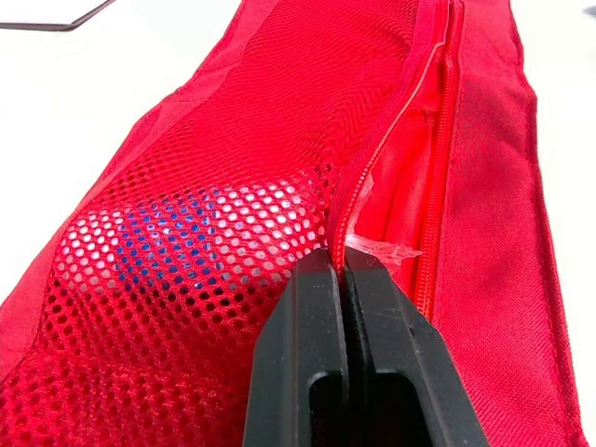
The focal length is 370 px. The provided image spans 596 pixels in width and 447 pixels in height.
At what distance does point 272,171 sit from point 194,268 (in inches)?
1.56

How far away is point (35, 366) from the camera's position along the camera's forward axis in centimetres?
9.6

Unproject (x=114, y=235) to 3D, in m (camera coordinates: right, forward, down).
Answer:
(-0.056, 0.109, 0.003)

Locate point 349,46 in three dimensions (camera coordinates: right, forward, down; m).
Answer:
(0.023, 0.166, -0.081)

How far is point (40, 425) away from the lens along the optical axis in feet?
0.28

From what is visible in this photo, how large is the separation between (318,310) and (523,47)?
233 mm

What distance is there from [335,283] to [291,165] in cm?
5.7

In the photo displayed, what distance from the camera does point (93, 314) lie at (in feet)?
0.33

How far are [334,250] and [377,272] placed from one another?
0.61 inches

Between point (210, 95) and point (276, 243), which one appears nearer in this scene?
point (276, 243)

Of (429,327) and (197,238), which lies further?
(197,238)

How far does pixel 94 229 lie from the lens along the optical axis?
0.11m

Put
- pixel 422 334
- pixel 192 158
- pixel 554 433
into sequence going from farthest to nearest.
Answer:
pixel 192 158
pixel 554 433
pixel 422 334

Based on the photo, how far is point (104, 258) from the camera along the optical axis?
106mm

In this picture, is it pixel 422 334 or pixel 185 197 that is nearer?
pixel 422 334

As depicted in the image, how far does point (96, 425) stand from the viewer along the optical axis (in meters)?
0.09

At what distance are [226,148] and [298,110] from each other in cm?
3.3

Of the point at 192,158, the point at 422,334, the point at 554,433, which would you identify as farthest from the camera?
the point at 192,158

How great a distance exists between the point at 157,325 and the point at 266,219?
0.135 feet

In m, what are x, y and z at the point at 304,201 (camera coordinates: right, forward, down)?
(0.001, 0.110, -0.007)

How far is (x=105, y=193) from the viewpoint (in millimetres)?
125

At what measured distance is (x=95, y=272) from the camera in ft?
0.34

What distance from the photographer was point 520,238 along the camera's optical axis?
0.14m
